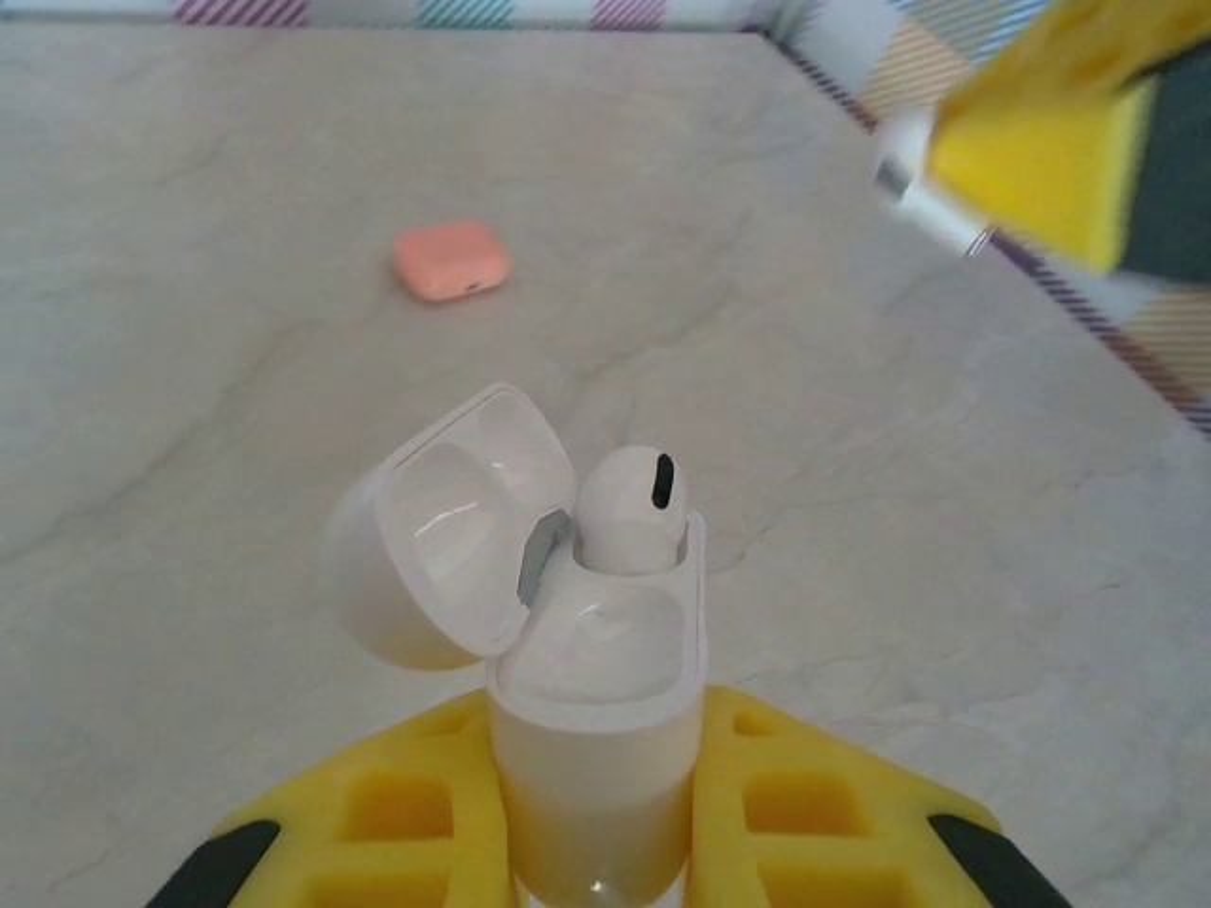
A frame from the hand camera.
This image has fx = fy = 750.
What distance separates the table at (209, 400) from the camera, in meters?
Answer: about 0.318 m
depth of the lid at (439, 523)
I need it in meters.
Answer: about 0.076 m
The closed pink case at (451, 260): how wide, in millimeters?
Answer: about 63 mm
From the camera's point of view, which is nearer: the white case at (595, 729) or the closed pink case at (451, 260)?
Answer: the white case
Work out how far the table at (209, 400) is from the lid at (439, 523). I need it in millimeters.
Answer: about 286 mm
